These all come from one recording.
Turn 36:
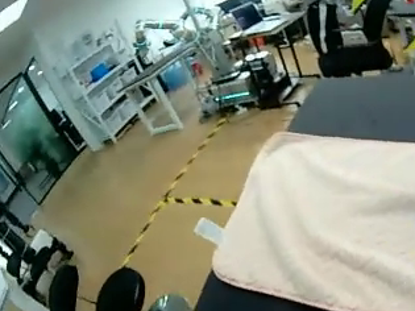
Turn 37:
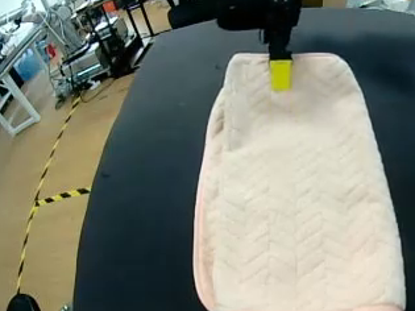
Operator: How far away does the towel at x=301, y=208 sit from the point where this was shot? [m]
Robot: The camera is 0.25m from the towel at x=301, y=208.
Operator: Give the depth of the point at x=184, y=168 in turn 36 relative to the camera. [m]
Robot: I'd say 2.18m.
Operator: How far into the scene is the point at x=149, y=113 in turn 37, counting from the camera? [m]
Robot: Roughly 0.47m.
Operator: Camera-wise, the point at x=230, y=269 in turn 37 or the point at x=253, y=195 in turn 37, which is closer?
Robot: Looks like the point at x=230, y=269 in turn 37.
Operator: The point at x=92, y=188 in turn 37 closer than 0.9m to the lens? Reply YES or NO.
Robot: YES
